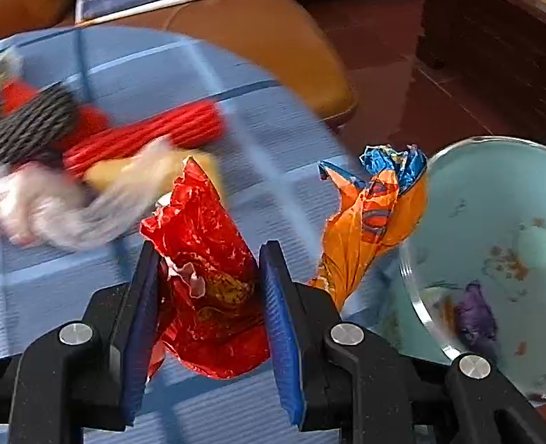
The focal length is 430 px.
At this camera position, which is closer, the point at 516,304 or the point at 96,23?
the point at 516,304

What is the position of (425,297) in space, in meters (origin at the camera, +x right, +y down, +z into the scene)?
(0.093, 0.048, 0.248)

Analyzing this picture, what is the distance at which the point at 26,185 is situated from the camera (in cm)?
23.2

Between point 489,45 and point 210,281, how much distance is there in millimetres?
1418

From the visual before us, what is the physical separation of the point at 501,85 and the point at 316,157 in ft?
4.06

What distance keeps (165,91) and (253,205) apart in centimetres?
15.1

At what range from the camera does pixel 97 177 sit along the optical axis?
257mm

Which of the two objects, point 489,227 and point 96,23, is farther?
point 96,23

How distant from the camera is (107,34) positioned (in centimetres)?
41.4

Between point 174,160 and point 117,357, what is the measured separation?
0.612 feet

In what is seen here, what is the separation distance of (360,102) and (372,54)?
328mm

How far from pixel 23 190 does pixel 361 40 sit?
1660 mm

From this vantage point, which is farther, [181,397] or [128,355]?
[181,397]

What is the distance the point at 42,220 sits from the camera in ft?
0.74

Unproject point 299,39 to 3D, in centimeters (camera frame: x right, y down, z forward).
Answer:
(6.5, -39.4, 88.2)

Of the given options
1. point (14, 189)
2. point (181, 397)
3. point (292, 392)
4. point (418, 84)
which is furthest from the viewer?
point (418, 84)

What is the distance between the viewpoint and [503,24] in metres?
1.08

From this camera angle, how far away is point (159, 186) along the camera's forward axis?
0.25 metres

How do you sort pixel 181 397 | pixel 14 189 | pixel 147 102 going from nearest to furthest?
pixel 181 397 → pixel 14 189 → pixel 147 102

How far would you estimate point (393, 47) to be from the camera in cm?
160.9

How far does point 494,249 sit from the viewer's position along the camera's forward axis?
419 millimetres

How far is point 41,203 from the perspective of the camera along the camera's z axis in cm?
23.1

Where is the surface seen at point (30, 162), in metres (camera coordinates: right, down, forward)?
(-0.157, -0.034, 0.246)
